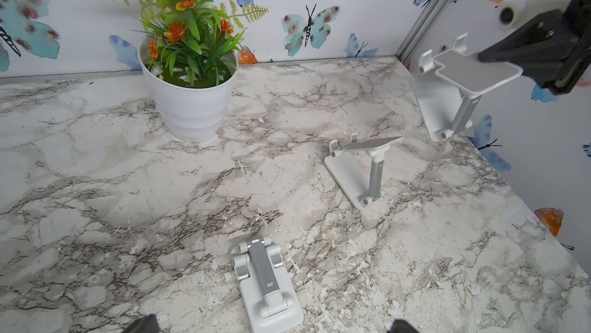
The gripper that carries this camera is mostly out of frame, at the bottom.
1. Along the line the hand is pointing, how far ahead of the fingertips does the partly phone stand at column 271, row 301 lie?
13.8 cm
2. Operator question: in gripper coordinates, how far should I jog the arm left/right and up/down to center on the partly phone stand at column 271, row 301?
Right 0.3 cm, down 15.0 cm
